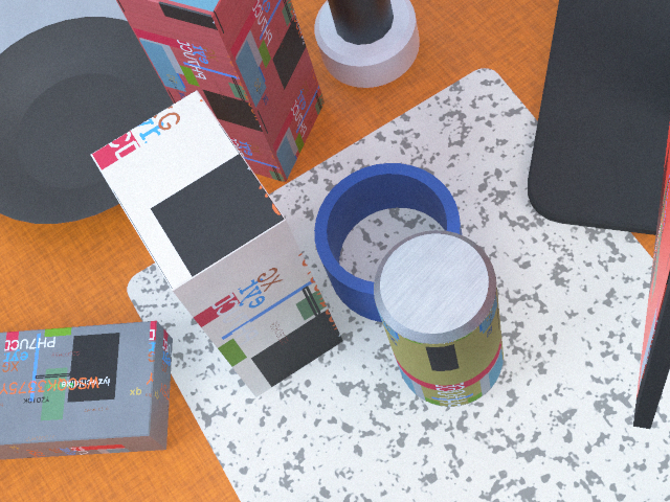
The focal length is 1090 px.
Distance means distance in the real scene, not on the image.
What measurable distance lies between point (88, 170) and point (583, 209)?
0.35 m

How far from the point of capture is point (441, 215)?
712 mm

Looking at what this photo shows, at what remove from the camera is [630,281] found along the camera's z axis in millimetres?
691

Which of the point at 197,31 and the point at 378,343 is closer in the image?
the point at 197,31

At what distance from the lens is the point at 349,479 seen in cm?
66.9

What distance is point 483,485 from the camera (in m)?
0.65

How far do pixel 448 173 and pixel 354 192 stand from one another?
77mm

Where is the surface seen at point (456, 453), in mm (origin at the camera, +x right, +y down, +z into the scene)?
(74, 123, 664)

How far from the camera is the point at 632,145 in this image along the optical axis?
28.36 inches

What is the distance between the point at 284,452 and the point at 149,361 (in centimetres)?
10.2

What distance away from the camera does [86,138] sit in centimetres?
80.8

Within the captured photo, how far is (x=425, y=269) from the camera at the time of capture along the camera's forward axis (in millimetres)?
586

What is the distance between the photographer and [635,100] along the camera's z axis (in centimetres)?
73.4

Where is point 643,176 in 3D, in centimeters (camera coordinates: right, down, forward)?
(20.1, -4.9, 71.0)

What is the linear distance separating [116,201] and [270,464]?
21.5cm

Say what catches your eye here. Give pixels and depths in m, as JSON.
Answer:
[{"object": "plate", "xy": [56, 118], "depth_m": 0.821}, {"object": "box", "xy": [41, 393], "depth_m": 0.690}]

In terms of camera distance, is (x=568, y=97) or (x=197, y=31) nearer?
(x=197, y=31)
